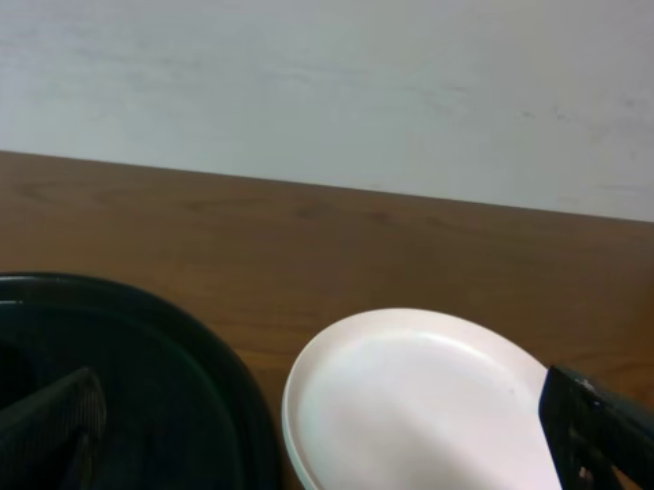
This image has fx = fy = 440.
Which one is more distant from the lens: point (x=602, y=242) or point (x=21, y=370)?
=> point (x=602, y=242)
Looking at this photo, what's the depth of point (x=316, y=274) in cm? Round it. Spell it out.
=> forty-three centimetres
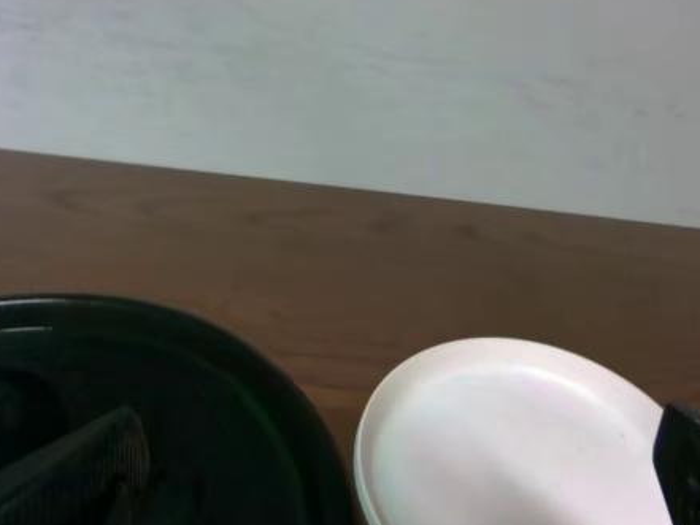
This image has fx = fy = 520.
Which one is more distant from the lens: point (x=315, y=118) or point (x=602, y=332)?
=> point (x=315, y=118)
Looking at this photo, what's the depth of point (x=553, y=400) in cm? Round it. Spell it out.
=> thirty-three centimetres
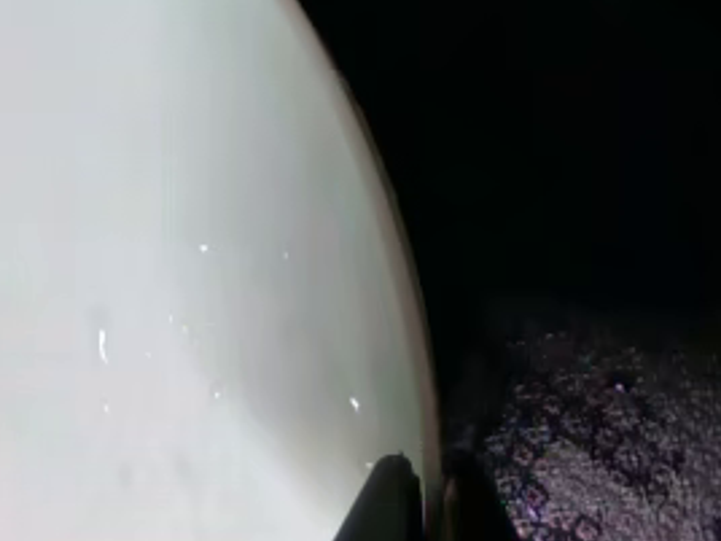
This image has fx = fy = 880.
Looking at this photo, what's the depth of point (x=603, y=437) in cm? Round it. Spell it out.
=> thirteen centimetres
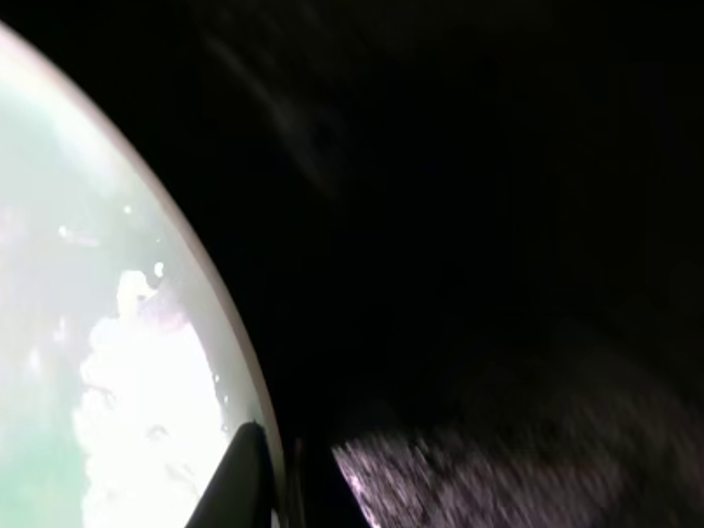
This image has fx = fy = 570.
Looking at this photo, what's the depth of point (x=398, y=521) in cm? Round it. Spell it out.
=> ten centimetres
